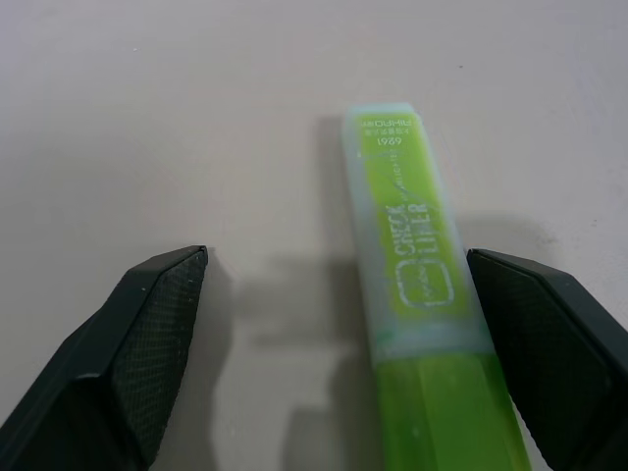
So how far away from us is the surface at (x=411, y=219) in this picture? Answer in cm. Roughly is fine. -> Roughly 9cm.
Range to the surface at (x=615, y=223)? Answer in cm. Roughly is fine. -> I'd estimate 11cm.
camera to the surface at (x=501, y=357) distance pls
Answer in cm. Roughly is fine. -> The camera is 8cm from the surface at (x=501, y=357).
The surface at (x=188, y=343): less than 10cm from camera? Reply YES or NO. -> YES
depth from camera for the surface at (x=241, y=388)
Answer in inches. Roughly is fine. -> It's roughly 4in from the lens.
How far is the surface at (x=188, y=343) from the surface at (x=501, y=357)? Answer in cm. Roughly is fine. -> About 7cm apart.
